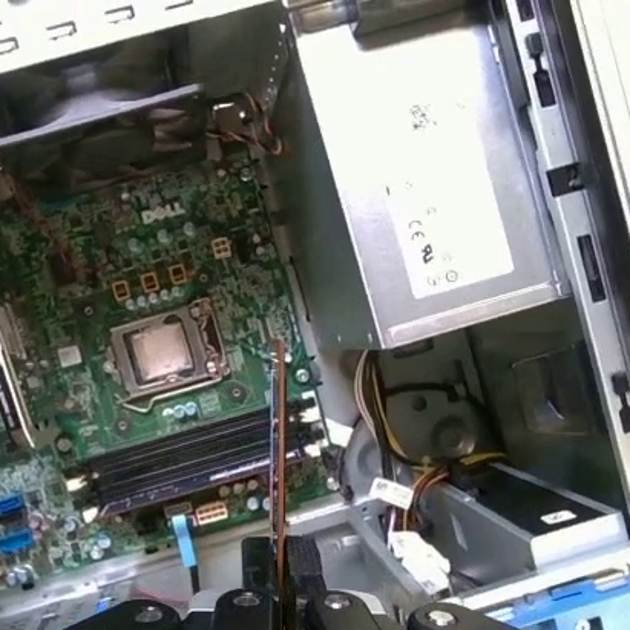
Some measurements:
The width of the processor socket is 4.8cm.
Of the blue drive bracket @ column 604, row 621 and the processor socket, the one farther from the camera is the processor socket.
The green motherboard is at a depth of 38.1cm.
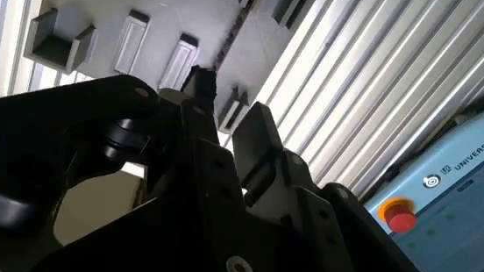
The width of the red button is 2.7cm.
The red button is at a depth of 35.5cm.
